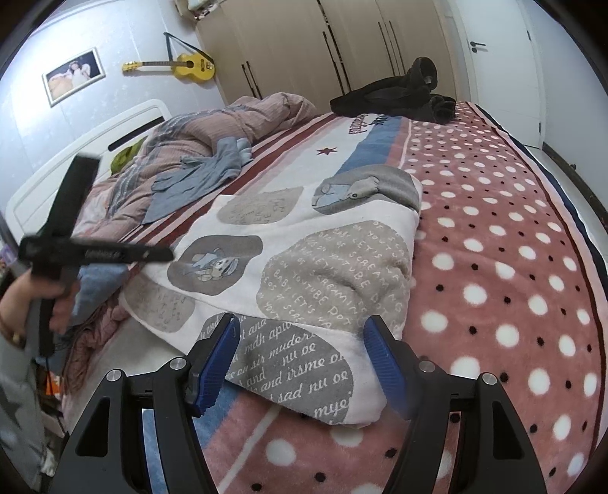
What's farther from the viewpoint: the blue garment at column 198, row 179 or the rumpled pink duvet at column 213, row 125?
The rumpled pink duvet.

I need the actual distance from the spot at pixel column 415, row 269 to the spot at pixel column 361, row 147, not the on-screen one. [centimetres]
36.7 centimetres.

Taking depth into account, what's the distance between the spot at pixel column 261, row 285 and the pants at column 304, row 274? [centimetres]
3.3 centimetres.

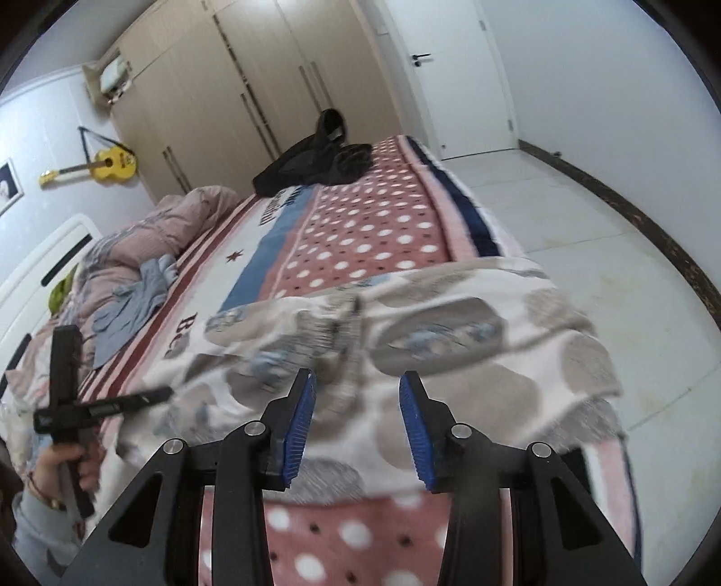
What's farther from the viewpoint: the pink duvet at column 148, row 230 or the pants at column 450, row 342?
The pink duvet.

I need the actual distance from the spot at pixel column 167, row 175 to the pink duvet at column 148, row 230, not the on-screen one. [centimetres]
146.5 centimetres.

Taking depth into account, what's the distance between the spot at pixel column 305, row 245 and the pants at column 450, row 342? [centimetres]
33.6 centimetres.

